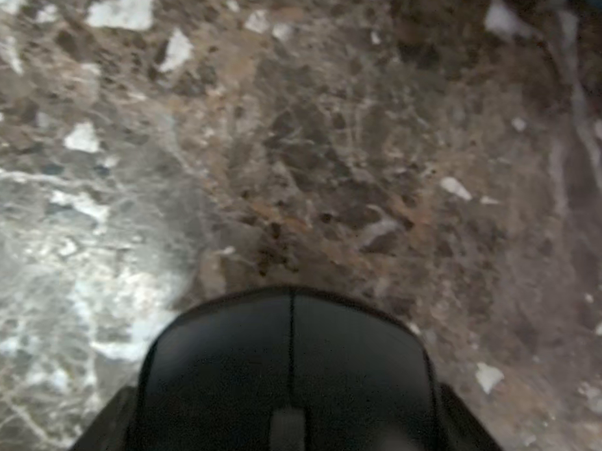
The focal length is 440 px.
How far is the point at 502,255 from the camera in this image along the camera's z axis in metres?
0.12

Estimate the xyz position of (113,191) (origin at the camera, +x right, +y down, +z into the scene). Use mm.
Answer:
(-47, -8, 106)

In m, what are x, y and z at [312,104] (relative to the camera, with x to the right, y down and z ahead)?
(0.003, -0.028, 0.104)

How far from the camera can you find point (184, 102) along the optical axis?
10.2 cm

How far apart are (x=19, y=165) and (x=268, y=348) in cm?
7.5

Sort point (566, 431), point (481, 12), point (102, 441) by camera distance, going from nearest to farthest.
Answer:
1. point (102, 441)
2. point (481, 12)
3. point (566, 431)

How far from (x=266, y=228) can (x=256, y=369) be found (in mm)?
36

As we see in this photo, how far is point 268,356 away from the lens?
8.4 cm

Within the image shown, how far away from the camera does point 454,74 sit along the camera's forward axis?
105 mm

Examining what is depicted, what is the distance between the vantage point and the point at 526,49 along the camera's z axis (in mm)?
105

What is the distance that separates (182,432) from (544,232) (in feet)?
0.31

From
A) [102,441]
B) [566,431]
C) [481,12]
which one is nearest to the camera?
[102,441]

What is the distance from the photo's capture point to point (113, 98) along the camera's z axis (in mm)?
101

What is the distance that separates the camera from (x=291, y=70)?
4.03 inches

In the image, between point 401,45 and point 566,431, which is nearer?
point 401,45

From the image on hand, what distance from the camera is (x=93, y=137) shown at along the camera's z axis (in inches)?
4.05

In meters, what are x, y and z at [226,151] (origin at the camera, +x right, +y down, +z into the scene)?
(-0.019, -0.017, 0.106)

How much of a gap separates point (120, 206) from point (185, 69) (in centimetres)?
3.6

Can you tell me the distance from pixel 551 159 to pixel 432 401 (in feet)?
0.21

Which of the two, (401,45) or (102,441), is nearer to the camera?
(102,441)

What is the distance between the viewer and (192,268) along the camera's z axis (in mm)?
112

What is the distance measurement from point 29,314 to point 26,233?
0.02m
